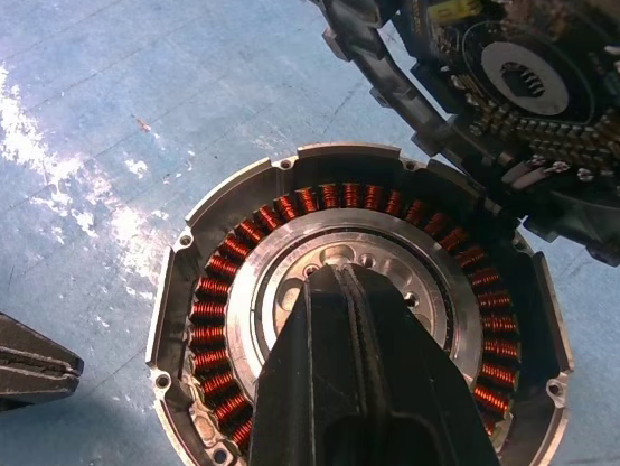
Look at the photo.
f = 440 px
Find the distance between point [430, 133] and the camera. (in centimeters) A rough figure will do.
Roughly 11 cm

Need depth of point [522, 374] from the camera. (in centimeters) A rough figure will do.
Roughly 10 cm

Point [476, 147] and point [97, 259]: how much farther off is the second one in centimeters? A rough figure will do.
Roughly 4 cm

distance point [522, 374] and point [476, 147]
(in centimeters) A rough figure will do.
Roughly 5 cm

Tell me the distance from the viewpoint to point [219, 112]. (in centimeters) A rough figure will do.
Roughly 17 cm

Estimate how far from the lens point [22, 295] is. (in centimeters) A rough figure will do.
Roughly 13 cm

